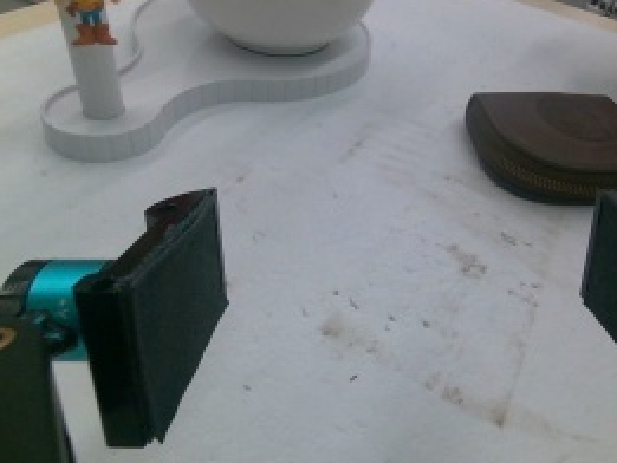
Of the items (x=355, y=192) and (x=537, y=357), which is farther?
(x=355, y=192)

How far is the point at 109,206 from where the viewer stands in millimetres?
237

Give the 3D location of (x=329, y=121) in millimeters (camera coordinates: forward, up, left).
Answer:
(311, 67, -14)

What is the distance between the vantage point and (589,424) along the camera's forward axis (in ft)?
0.574

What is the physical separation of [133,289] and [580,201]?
0.263 m

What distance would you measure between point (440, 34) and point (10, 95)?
331 millimetres

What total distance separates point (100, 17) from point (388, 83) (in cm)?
20.5

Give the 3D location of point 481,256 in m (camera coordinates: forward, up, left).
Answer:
(0.235, -0.012, -0.081)

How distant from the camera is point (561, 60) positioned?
0.431 m

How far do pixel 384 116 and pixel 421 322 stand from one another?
0.537ft

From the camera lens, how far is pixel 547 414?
17.6cm

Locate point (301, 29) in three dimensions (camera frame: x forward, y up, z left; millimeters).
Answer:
(307, 123, 4)

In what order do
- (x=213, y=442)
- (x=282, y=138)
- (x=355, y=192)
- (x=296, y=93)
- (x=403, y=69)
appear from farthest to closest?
1. (x=403, y=69)
2. (x=296, y=93)
3. (x=282, y=138)
4. (x=355, y=192)
5. (x=213, y=442)

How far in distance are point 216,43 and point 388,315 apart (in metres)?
0.230

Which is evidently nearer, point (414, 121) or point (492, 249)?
point (492, 249)

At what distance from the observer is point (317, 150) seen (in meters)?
0.288

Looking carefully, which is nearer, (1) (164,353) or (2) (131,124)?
(1) (164,353)

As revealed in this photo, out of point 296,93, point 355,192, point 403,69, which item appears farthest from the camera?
point 403,69

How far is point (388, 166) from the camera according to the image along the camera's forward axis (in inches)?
11.10

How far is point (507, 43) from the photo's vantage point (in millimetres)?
441

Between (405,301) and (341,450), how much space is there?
0.069 m

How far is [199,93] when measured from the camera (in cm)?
30.1

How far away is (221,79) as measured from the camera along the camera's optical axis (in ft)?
1.008
